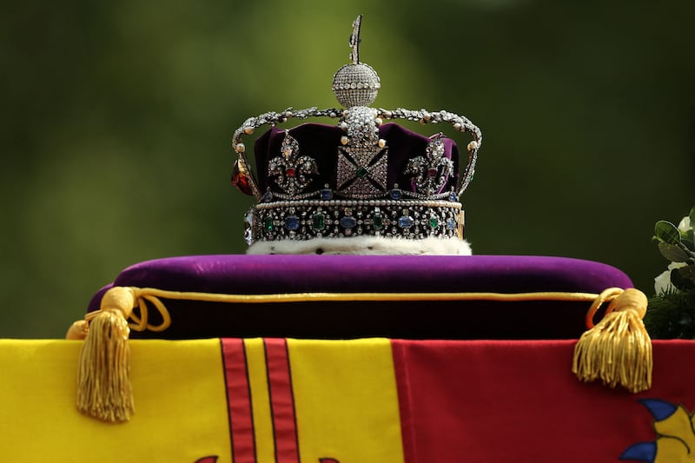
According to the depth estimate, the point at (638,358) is 1.34 m from the camera.
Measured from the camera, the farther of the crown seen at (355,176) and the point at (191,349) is the crown seen at (355,176).
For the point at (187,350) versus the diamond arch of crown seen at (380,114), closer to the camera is the point at (187,350).
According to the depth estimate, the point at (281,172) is 1.70 m from the camera.
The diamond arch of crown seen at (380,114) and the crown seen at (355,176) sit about 0.10 m from each other.
